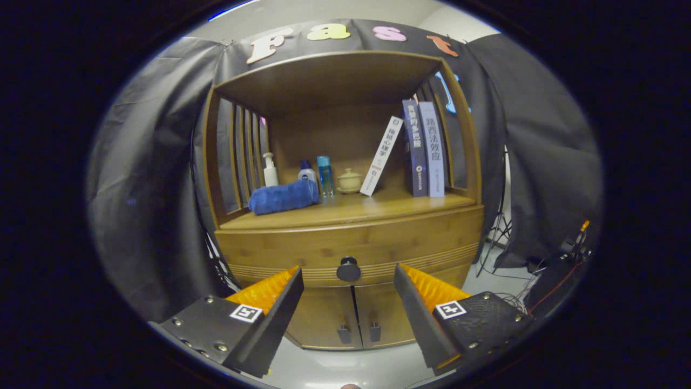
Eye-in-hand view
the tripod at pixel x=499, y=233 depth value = 91.0 cm.
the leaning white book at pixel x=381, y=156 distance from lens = 44.2 cm.
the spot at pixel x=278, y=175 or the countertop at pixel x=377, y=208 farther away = The spot at pixel x=278, y=175.
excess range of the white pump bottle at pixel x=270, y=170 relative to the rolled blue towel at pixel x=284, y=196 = 13.8 cm.
